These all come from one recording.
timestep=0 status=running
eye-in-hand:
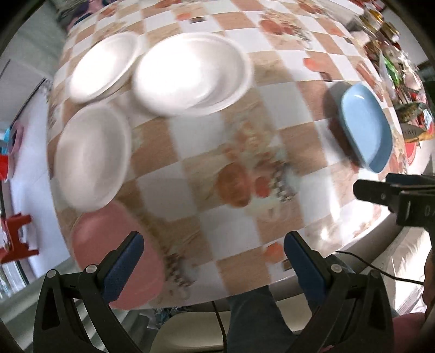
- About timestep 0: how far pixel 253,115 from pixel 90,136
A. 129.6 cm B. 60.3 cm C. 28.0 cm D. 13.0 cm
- C. 28.0 cm
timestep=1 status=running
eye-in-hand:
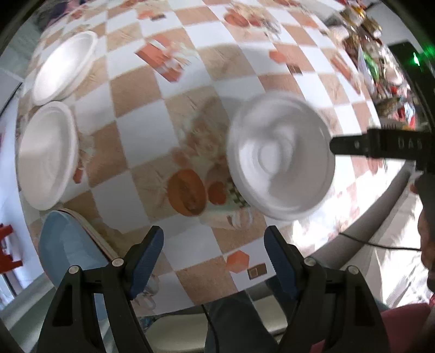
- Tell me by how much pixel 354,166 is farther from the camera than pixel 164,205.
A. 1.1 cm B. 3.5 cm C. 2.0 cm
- B. 3.5 cm
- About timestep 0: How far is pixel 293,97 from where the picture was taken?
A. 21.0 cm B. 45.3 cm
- A. 21.0 cm
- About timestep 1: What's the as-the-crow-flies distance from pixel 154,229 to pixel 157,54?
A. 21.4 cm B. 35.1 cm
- A. 21.4 cm
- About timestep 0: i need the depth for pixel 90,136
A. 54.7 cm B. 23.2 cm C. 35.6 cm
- B. 23.2 cm
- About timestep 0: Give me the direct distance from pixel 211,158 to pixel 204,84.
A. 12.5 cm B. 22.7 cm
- A. 12.5 cm
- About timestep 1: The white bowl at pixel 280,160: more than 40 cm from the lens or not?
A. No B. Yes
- A. No
